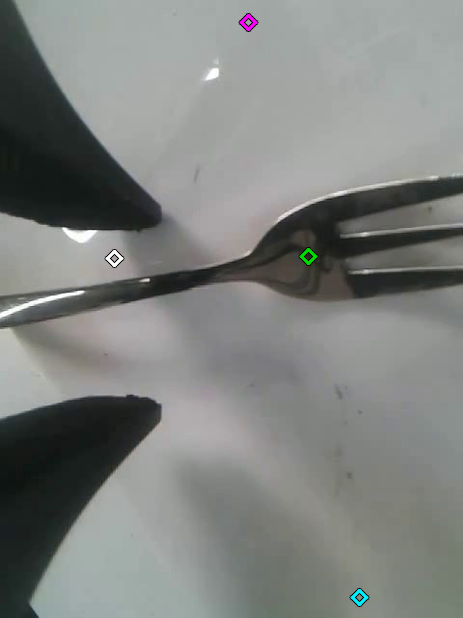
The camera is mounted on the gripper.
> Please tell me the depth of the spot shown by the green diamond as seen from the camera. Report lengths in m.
0.105 m
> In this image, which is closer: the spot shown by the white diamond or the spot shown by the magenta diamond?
the spot shown by the magenta diamond
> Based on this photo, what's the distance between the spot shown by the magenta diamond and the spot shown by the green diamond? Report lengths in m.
0.049 m
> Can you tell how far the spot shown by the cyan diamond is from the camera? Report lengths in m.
0.122 m
